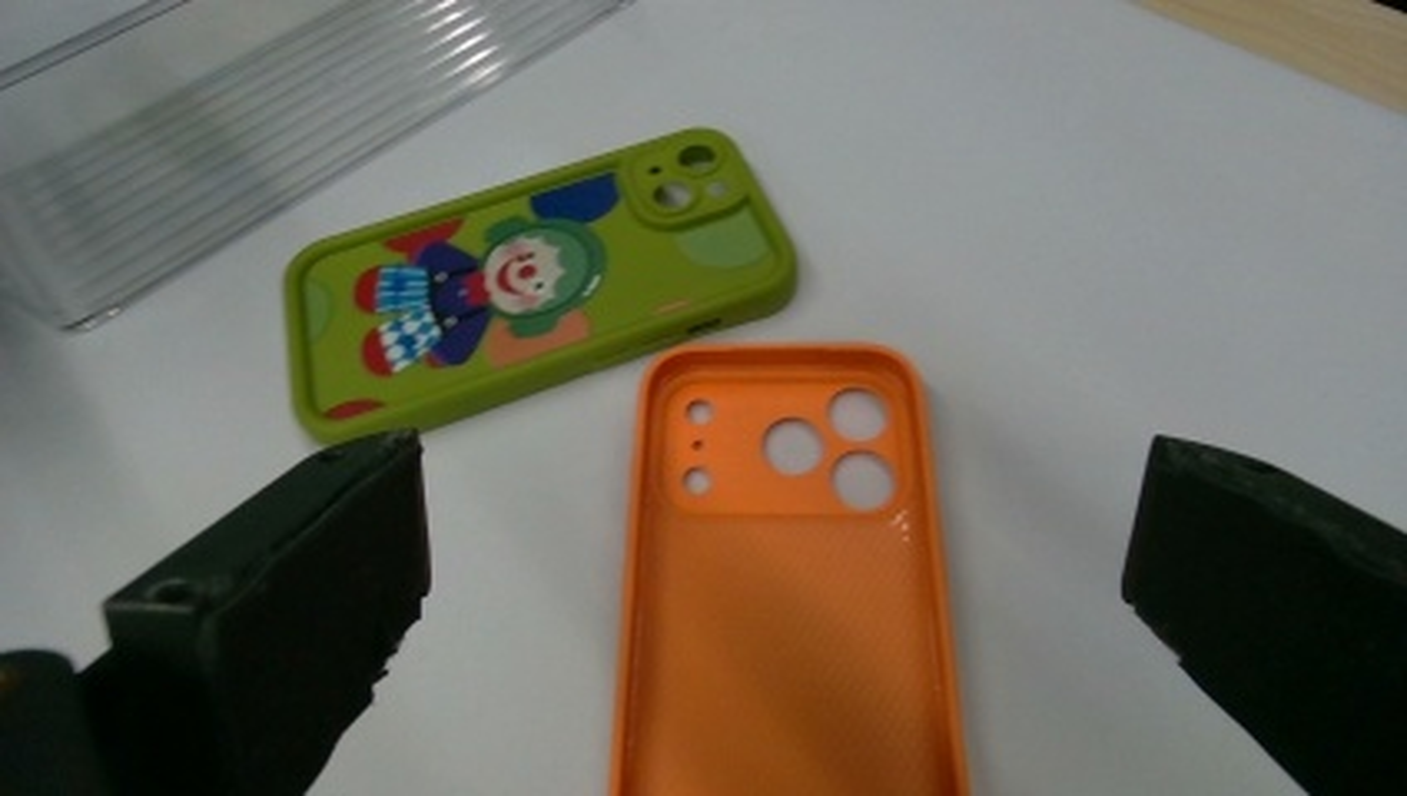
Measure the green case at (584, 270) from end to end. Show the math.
Actual span: about 15.0 cm
Opposite edges: (288, 360), (774, 213)
Span in pixels = sqrt((774 - 288)^2 + (360 - 213)^2) = 508 px
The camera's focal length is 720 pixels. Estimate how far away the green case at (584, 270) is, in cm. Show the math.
Distance from the camera = focal length * actual span / span in pixels = 720 * 15.0 / 508 = 21.3 cm
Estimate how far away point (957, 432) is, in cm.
19.6
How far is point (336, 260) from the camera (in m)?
0.229
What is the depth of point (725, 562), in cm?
18.2
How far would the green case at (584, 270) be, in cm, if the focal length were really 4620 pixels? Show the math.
Distance from the camera = focal length * actual span / span in pixels = 4620 * 15.0 / 508 = 136.4 cm
